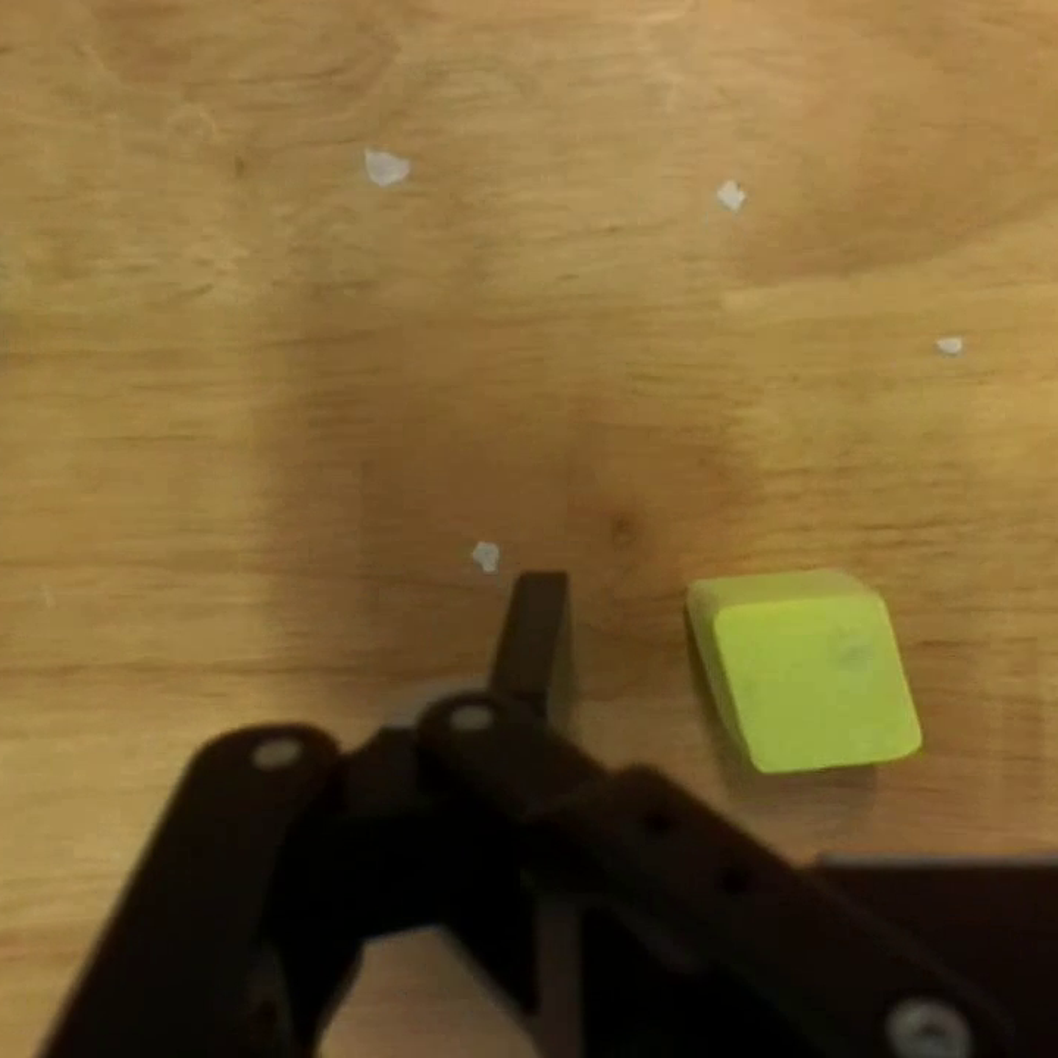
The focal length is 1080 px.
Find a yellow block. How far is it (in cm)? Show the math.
Location: (817, 682)
Edges: (778, 574), (827, 769)
Apparent size = √((827 - 778)² + (769 - 574)²) = 201 px
Real size ≈ 3.7 cm
Distance from the camera = focal length · real size / apparent size = 1080 · 3.7 / 201 = 19.9 cm
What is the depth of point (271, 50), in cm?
19.7
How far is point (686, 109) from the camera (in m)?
0.205
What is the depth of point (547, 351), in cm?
20.5
